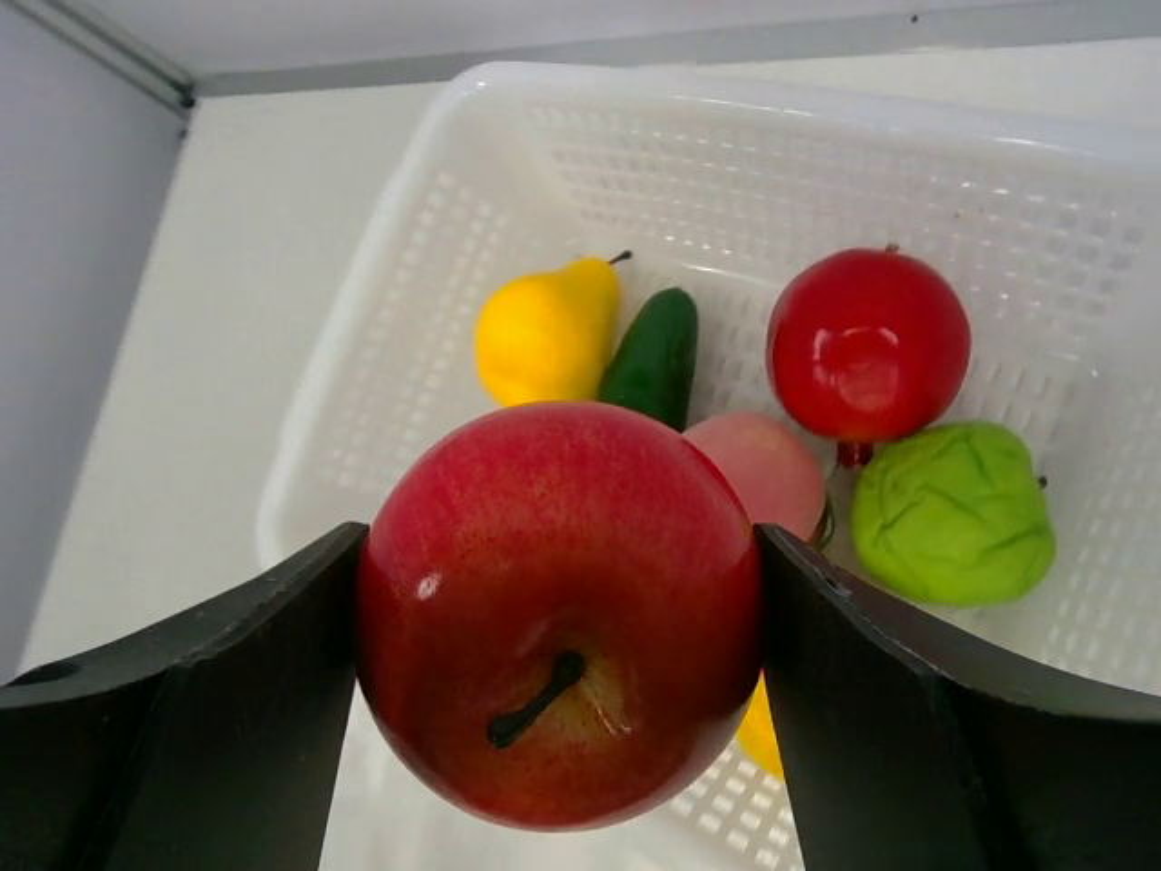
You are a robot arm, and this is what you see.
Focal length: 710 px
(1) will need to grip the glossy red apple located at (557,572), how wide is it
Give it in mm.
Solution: Something like 67 millimeters.
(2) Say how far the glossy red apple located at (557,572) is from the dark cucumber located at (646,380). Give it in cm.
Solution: 22.2 centimeters
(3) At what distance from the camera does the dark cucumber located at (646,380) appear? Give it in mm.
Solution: The camera is 322 millimeters from the dark cucumber located at (646,380).
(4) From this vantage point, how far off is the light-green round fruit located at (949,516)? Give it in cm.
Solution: Roughly 24.0 centimeters.
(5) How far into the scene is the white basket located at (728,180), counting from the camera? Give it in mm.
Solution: Its depth is about 305 millimeters.
